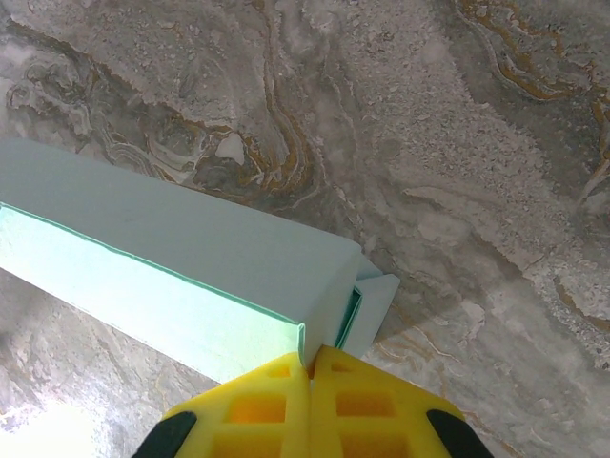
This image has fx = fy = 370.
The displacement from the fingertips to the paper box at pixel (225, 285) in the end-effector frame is two centimetres left, two centimetres up and zero centimetres forward.
